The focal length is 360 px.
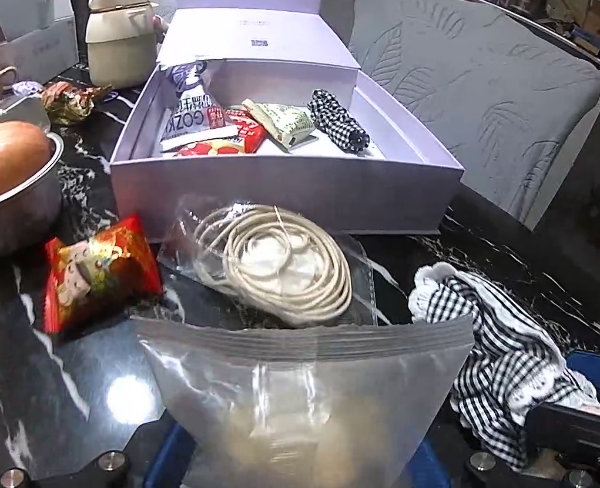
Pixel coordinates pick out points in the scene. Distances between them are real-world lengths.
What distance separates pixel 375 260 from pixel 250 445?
166mm

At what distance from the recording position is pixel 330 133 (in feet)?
1.10

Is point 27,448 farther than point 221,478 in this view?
Yes

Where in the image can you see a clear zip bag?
[307, 409]

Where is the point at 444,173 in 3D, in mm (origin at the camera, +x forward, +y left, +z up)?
(224, -95, 49)

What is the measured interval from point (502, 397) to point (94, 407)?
18.4 cm

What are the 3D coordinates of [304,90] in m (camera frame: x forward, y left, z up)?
(0.383, -0.005, 0.175)

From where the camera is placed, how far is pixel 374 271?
222 mm

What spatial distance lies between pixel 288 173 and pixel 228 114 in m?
0.17

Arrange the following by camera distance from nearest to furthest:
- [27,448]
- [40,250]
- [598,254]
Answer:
[27,448] → [40,250] → [598,254]

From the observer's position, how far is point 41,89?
13.76 inches

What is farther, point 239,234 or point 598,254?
point 598,254

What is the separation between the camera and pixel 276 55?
36.1 centimetres

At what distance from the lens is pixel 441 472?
0.07 metres

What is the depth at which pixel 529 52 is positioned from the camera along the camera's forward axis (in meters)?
0.45

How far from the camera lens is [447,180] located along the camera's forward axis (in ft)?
0.75

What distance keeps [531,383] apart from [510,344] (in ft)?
0.07

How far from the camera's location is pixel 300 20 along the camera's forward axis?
46.2 centimetres

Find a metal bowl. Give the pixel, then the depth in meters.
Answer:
(13, 203), 0.162 meters
